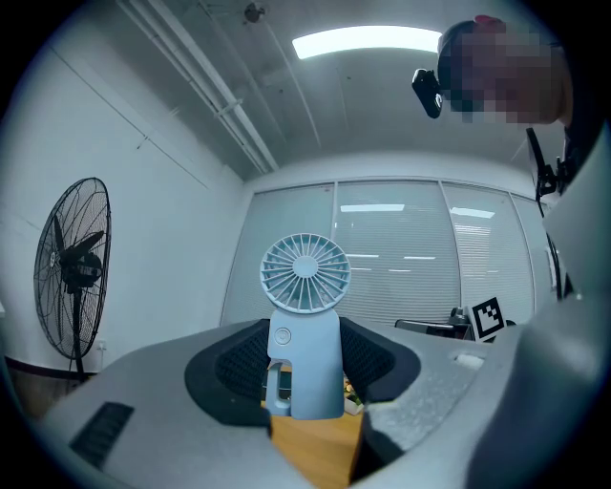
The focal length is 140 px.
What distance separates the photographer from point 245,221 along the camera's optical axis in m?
1.760

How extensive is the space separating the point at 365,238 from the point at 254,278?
114.6 cm

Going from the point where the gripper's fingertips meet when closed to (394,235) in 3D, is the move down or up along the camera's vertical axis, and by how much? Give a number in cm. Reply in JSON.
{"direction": "up", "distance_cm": 13.9}

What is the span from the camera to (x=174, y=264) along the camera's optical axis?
1.092 metres

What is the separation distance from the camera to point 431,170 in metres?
1.171

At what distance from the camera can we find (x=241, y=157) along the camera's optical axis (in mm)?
1951

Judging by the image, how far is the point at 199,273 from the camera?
4.293 ft

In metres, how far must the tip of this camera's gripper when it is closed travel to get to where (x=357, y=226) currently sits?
1.267

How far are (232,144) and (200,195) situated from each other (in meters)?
1.037

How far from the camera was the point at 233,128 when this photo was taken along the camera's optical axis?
1283 mm

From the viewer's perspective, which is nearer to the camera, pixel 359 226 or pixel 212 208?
pixel 359 226

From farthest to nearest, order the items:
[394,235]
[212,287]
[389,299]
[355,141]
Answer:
[355,141], [212,287], [394,235], [389,299]

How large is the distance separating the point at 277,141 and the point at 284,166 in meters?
0.798

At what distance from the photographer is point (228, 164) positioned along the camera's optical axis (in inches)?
68.73

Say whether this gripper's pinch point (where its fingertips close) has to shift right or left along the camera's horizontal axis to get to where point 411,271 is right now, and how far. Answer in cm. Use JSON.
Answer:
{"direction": "right", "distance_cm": 83.8}

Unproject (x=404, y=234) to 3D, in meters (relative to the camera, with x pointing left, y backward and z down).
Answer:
(-0.851, -1.105, -0.093)

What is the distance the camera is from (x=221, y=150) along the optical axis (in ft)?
5.246

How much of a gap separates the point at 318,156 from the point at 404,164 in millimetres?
1071

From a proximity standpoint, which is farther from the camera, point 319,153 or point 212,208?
point 319,153

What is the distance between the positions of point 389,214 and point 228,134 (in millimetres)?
2399

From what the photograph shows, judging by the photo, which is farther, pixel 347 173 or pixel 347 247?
pixel 347 173

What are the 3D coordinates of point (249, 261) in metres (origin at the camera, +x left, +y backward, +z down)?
(0.617, -1.519, 0.176)

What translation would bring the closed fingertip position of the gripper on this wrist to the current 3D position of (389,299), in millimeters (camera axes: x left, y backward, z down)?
(-632, -873, 364)

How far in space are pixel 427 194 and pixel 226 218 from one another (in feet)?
7.568

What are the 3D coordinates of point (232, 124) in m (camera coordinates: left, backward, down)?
(0.825, -1.237, -1.360)

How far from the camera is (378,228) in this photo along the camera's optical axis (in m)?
1.198

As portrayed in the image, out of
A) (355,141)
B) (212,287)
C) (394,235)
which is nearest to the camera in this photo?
(394,235)
